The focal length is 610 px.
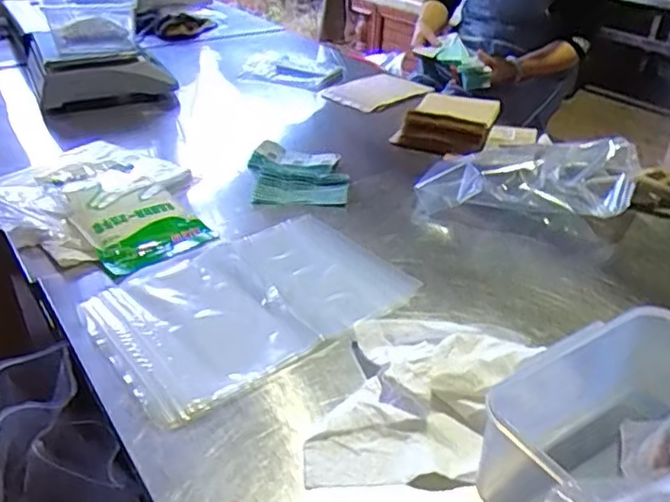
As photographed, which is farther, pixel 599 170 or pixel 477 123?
pixel 477 123

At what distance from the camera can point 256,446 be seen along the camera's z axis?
1.907 ft

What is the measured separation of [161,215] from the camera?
874 millimetres

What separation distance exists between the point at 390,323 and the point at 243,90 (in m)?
1.25

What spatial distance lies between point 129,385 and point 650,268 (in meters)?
0.77

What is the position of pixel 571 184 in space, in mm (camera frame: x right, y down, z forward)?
(365, -103, 940)

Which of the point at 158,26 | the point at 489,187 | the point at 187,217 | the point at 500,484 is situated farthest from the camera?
the point at 158,26

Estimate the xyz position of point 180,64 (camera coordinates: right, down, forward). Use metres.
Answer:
(-0.429, -0.517, 1.685)

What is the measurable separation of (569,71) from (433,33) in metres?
0.43

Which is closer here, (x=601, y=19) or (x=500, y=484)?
(x=500, y=484)

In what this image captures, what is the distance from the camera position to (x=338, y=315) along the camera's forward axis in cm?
74.7

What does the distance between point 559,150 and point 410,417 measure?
554 millimetres

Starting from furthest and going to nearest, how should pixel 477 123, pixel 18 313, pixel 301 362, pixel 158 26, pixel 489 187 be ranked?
1. pixel 158 26
2. pixel 477 123
3. pixel 18 313
4. pixel 489 187
5. pixel 301 362

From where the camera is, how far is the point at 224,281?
77.8 centimetres

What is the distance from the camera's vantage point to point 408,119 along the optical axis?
3.877 ft

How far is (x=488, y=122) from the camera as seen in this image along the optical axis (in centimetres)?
121.4

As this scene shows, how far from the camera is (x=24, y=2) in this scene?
1264mm

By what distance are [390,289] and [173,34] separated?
1137 mm

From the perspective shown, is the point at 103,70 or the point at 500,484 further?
the point at 103,70

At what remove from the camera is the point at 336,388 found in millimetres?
652

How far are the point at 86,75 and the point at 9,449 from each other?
67.9 cm

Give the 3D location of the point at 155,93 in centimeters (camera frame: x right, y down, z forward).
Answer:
(-38.1, -33.4, 129.3)

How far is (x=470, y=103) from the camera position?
1.19 metres
